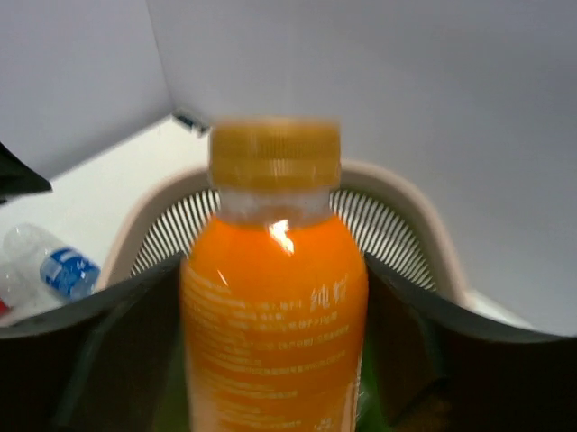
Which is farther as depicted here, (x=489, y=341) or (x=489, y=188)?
(x=489, y=188)

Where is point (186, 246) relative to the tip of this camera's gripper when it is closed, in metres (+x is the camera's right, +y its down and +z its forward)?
(-0.096, 0.008, 0.201)

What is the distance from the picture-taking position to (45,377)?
0.216 ft

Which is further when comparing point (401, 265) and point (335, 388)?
point (401, 265)

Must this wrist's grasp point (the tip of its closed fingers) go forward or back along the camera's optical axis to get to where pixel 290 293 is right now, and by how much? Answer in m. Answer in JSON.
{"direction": "back", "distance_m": 0.045}

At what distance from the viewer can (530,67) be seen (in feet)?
1.195

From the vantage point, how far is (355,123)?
0.557 meters

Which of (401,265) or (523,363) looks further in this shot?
(401,265)

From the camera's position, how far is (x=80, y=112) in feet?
2.421

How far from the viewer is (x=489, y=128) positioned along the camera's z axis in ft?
1.393

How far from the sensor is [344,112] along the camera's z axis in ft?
1.830

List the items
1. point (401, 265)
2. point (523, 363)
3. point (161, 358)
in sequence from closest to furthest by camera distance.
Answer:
point (523, 363), point (161, 358), point (401, 265)

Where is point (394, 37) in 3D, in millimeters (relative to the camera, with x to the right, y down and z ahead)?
(133, -231, 439)

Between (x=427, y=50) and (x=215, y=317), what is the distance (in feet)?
1.433

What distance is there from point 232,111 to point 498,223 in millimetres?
547

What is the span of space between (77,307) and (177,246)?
260 mm

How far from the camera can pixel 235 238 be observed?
11.0 cm

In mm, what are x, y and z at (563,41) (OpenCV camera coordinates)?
(264, -173, 336)

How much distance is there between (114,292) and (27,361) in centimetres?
3.7

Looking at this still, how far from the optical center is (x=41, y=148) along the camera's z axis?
0.717 m

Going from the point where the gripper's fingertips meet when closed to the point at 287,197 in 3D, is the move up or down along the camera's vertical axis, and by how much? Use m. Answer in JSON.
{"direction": "up", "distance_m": 0.024}

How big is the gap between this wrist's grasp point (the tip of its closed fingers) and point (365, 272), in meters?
0.041

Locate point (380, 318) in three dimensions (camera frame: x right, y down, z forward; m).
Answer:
(0.033, 0.035, 0.127)

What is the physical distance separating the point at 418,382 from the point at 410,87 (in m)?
0.449

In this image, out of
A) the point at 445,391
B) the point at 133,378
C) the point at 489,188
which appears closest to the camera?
the point at 445,391

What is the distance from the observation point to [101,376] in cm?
8.5

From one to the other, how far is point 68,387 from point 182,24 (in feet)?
2.543
